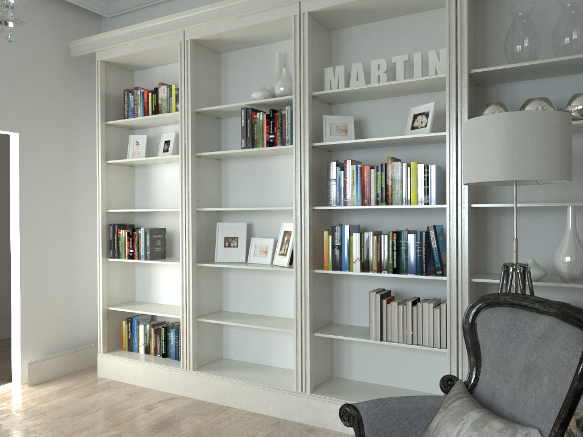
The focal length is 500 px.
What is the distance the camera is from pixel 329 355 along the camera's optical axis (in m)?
3.53

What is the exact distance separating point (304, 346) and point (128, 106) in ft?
8.24

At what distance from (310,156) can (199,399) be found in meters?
1.93

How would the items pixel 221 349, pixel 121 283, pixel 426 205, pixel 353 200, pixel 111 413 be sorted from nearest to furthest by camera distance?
pixel 426 205 < pixel 353 200 < pixel 111 413 < pixel 221 349 < pixel 121 283

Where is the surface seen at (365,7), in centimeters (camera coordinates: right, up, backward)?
(46, 132, -315)

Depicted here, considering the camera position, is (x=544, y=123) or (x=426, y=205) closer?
(x=544, y=123)

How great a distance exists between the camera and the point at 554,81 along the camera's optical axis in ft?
9.36

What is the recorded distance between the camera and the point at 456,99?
9.07 feet

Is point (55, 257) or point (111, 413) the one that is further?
point (55, 257)

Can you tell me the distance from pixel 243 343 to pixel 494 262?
1.97 meters

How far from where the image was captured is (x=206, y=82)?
12.7 feet

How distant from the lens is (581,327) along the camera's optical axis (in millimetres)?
1594

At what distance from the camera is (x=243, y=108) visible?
3.51 meters

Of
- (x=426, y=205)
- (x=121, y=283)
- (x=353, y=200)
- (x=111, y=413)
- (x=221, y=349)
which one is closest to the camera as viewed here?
(x=426, y=205)

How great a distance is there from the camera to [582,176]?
279cm

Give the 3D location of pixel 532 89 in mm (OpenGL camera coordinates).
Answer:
(1386, 746, -2909)

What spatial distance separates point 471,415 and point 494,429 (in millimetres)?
116

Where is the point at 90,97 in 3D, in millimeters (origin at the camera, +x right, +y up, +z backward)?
(-1829, 1105, -4589)

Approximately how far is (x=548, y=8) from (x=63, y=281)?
4114 millimetres

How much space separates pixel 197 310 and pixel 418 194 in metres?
1.86

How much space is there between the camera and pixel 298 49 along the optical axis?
3.24 metres

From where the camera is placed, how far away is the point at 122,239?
417 centimetres
